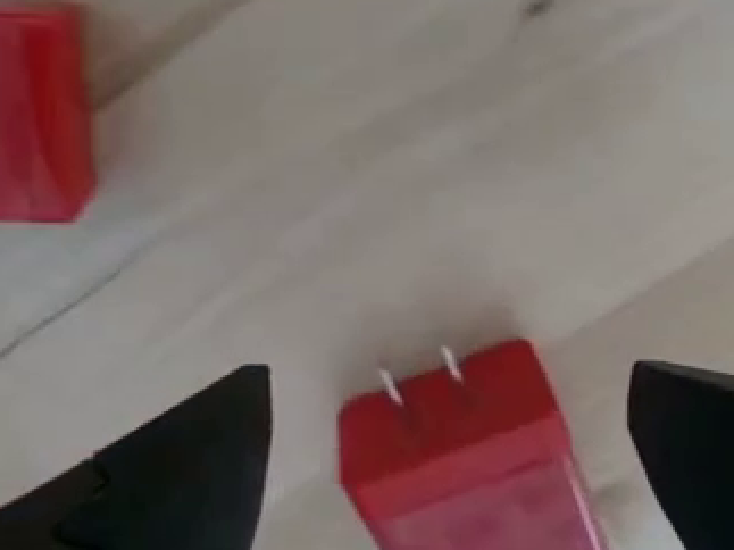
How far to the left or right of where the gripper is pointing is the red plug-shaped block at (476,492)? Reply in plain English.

I'd say 6 millimeters to the right.

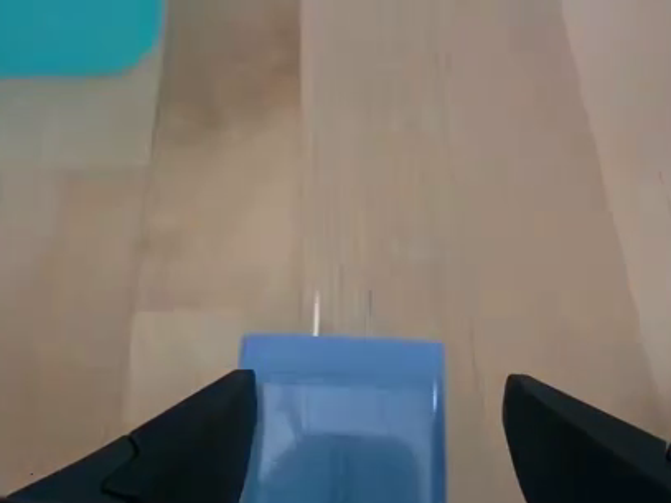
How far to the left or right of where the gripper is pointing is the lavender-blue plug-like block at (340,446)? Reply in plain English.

I'd say 8 millimeters to the left.

